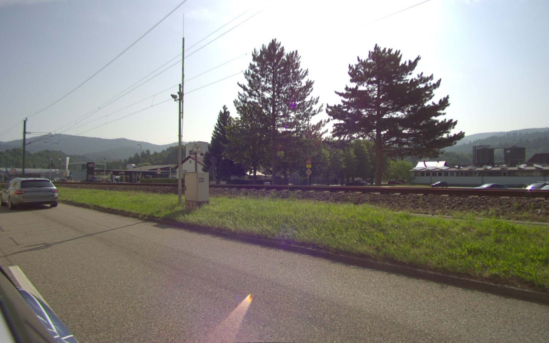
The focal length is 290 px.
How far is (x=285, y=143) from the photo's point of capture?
96.3ft

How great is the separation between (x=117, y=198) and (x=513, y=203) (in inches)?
683

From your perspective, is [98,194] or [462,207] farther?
[98,194]

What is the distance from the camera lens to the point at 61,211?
42.9ft

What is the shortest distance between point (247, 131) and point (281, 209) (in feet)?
88.0

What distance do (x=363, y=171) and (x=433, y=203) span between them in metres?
63.0

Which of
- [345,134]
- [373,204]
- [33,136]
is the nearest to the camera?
[373,204]

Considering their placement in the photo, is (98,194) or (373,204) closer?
(373,204)

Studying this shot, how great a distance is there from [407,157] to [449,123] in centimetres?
671

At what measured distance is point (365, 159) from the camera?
223ft

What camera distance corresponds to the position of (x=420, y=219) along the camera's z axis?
5593 mm

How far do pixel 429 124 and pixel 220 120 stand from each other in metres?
34.7

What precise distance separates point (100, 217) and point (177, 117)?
4726mm

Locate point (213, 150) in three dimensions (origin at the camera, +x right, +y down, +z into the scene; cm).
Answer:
(-945, -318, 4726)

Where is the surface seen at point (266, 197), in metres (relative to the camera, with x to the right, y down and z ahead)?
(-0.17, 1.01, 11.14)

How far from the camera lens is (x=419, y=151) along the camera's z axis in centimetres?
2276

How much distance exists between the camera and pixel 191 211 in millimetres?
9768

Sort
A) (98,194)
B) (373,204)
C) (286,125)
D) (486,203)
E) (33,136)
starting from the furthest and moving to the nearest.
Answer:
1. (33,136)
2. (286,125)
3. (98,194)
4. (373,204)
5. (486,203)

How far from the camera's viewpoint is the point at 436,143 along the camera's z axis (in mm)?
21721

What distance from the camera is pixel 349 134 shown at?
24546 millimetres

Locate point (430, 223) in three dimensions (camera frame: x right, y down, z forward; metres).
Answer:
(2.91, 0.93, 5.17)

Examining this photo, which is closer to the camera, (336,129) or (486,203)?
(486,203)

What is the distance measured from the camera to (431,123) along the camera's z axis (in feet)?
66.5
